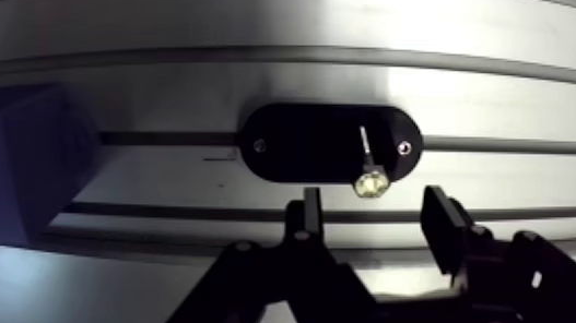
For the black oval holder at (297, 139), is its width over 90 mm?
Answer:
nope
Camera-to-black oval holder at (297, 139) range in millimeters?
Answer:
approximately 229 mm
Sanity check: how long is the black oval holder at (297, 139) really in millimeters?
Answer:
approximately 105 mm
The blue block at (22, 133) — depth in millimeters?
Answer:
approximately 186 mm
